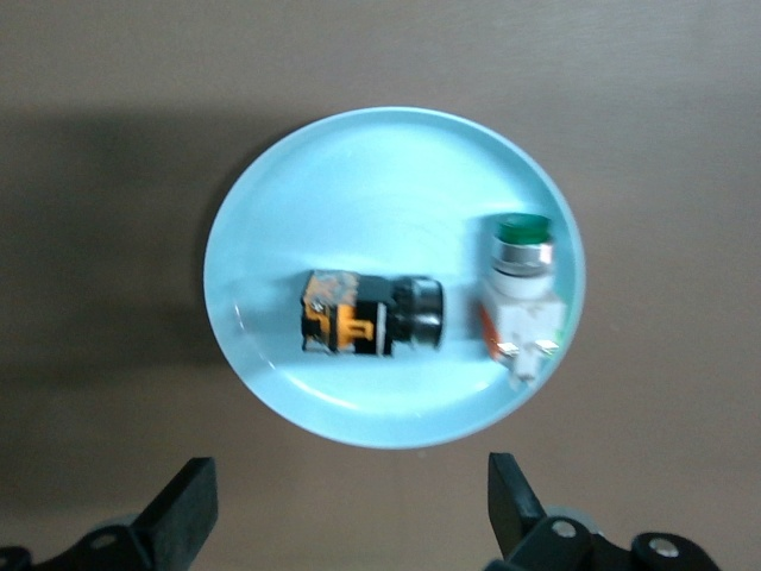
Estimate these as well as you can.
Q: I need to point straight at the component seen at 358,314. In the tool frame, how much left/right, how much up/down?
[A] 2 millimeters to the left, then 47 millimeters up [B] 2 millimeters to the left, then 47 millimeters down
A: [A]
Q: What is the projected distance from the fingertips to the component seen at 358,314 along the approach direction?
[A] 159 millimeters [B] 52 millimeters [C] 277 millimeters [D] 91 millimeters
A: [B]
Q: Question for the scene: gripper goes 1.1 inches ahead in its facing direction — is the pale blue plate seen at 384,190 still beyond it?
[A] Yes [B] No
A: [A]
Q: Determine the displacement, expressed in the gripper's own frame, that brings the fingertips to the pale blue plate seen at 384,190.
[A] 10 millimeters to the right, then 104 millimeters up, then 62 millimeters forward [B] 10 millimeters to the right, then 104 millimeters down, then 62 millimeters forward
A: [A]
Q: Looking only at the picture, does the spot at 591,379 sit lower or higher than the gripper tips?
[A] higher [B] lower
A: [A]
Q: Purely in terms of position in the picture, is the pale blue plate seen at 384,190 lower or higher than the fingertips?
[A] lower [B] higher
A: [B]
